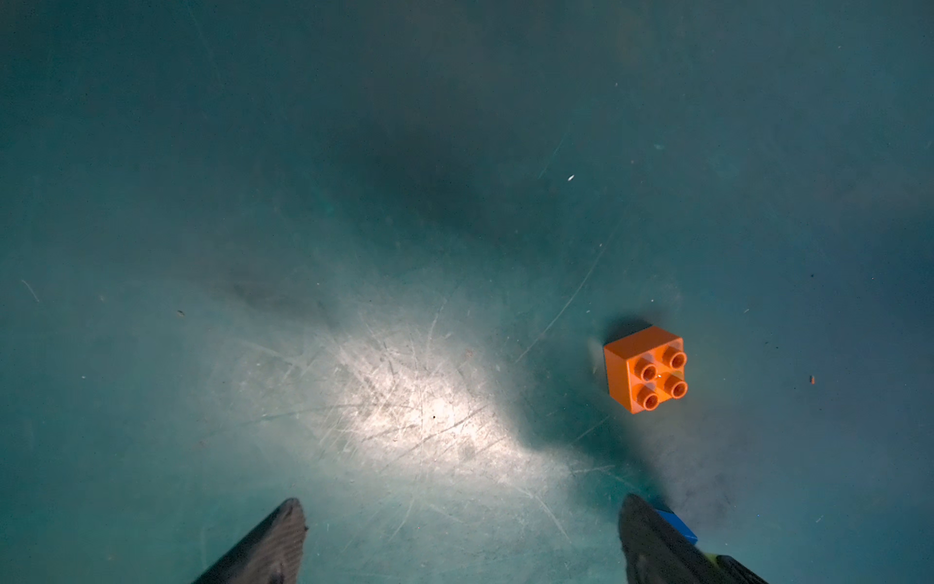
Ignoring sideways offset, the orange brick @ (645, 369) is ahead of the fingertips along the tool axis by 66 mm.
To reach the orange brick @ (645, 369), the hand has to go right.
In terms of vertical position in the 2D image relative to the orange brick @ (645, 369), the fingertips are further down.
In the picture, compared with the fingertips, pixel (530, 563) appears lower.
